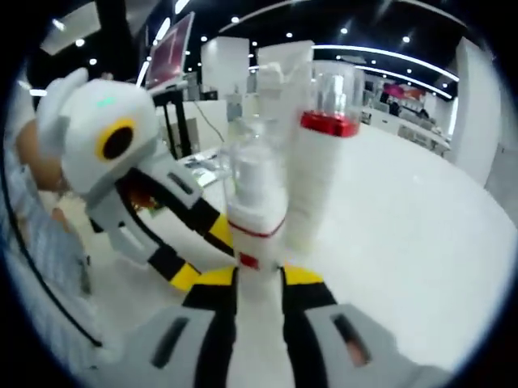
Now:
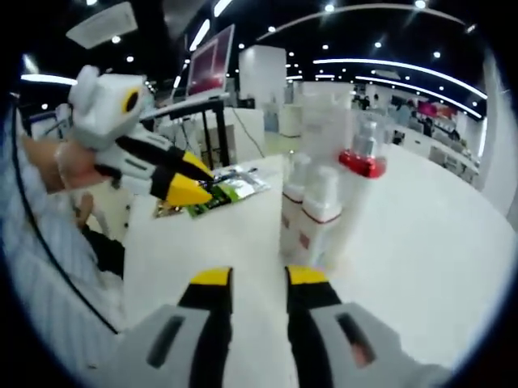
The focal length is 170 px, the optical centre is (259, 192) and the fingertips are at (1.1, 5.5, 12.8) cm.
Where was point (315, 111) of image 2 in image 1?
[273, 76]
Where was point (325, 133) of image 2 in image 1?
[285, 96]
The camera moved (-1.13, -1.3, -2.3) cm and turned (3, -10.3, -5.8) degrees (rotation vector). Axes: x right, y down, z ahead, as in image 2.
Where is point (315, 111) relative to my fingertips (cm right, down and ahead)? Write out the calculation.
Match in image 1: (273, 76)
Lens distortion: too large to triangulate
Depth ≈ 14.2 cm
Right of the camera ≈ 5.3 cm
Down from the camera ≈ -7.7 cm
From the fingertips = (right, down, depth) − fingertips = (5.3, -7.7, 14.2) − (1.1, 5.5, 12.8) = (4.2, -13.2, 1.4) cm
Between the fingers? no
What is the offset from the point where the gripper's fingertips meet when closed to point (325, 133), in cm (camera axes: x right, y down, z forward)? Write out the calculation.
Match in image 1: (285, 96)
Lens distortion: too large to triangulate
Depth ≈ 13.8 cm
Right of the camera ≈ 5.9 cm
Down from the camera ≈ -5.3 cm
From the fingertips = (right, down, depth) − fingertips = (5.9, -5.3, 13.8) − (1.1, 5.5, 12.8) = (4.8, -10.8, 1.0) cm
Between the fingers? no
